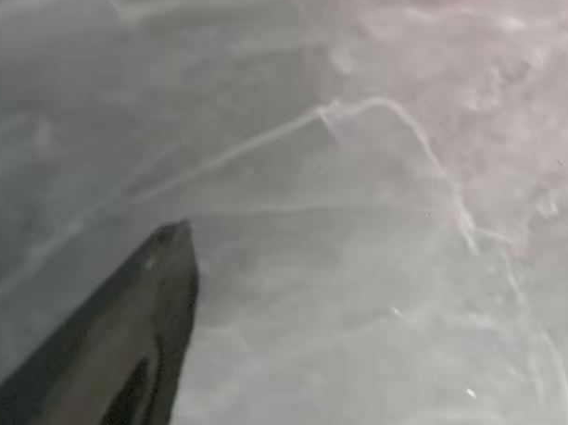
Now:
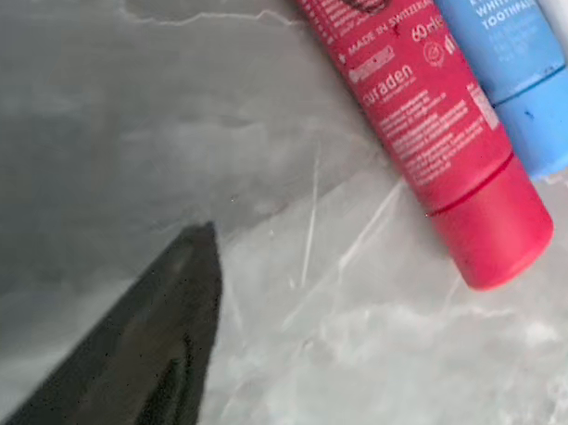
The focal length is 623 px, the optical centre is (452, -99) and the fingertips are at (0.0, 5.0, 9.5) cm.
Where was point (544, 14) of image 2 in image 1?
out of view
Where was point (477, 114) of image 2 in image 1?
out of view
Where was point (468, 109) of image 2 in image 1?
out of view
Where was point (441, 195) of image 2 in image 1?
out of view
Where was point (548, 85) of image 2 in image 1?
out of view
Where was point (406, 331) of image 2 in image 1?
[416, 21]
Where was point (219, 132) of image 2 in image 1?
out of view
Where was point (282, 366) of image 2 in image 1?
[337, 39]
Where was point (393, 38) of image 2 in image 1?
out of view
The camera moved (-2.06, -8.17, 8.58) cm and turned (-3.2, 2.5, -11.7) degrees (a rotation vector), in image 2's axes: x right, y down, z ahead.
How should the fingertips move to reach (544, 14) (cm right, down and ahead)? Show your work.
Match in image 1: out of view, so can't triangulate
Depth by eye ≈ 19.4 cm
Right of the camera ≈ 2.9 cm
Down from the camera ≈ 3.3 cm
Offset = (right, down, depth) − fingertips = (2.9, 3.3, 19.4) − (0.0, 5.0, 9.5) = (2.9, -1.7, 9.9) cm
Between the fingers? no
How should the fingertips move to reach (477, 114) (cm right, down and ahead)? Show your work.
Match in image 1: out of view, so can't triangulate
Depth by eye ≈ 16.8 cm
Right of the camera ≈ 0.7 cm
Down from the camera ≈ 5.4 cm
Offset = (right, down, depth) − fingertips = (0.7, 5.4, 16.8) − (0.0, 5.0, 9.5) = (0.7, 0.4, 7.3) cm
Between the fingers? no
